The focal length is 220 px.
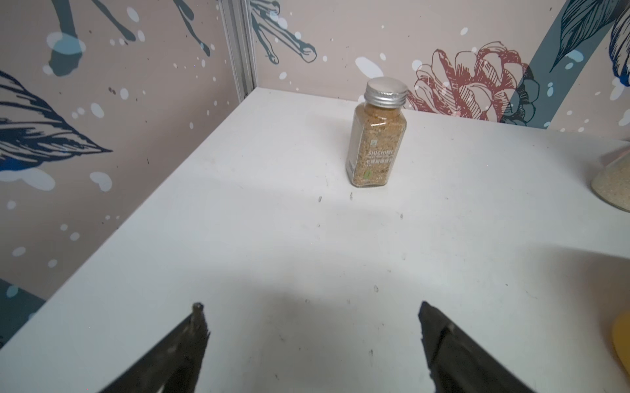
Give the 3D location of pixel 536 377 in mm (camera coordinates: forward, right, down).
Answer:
(162, 164, 127)

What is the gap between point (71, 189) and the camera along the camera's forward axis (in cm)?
23.7

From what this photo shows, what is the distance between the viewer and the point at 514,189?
11.59 inches

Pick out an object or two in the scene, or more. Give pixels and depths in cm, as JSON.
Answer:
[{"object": "spice jar", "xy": [375, 135], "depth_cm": 23.5}]

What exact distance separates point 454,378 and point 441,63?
49.1cm

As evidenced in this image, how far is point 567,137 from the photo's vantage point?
0.39 m

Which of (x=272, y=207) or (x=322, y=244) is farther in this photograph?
(x=272, y=207)

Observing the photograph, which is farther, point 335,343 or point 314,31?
point 314,31

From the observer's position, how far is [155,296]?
0.623 ft

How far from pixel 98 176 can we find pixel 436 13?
553mm

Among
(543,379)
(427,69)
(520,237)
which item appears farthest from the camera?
(427,69)

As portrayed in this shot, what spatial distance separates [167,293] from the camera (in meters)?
0.19

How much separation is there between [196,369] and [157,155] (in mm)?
334

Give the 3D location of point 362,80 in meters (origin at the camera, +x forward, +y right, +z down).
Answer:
(0.467, 0.103, -0.222)

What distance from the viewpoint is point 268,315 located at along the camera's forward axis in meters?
0.18

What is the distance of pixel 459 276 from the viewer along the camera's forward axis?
21.1cm

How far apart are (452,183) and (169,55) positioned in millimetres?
438

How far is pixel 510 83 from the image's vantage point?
1.357ft
